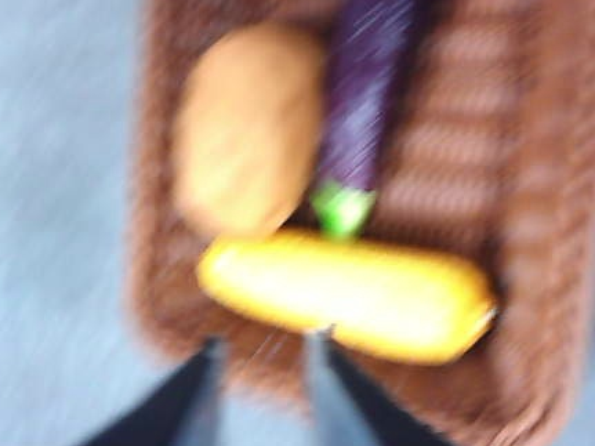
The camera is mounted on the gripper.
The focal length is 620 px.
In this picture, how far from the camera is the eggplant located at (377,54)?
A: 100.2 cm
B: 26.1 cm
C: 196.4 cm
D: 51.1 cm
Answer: B
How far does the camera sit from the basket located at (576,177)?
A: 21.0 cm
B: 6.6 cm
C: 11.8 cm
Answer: A
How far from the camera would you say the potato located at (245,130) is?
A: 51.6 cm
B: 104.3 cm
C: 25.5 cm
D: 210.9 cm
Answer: C
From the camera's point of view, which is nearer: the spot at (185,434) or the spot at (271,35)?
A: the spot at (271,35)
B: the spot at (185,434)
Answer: B
